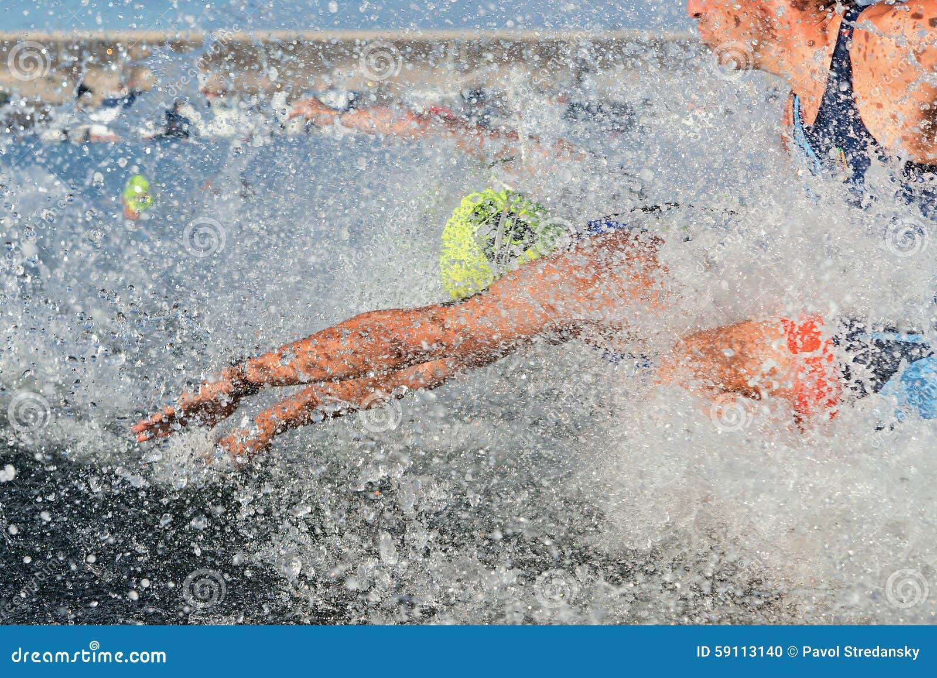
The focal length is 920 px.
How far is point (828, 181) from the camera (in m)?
1.156
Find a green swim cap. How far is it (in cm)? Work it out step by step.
Pixel: (493, 240)
Endpoints: (440, 271), (546, 210)
Span in the image = √((546 − 440)² + (271 − 210)²) = 122 px
Actual span ≈ 18.0 cm
Depth = focal length × actual span ÷ span in the image = 920 × 18.0 ÷ 122 = 135.7 cm
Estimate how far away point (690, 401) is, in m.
1.252
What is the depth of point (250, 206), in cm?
170.2
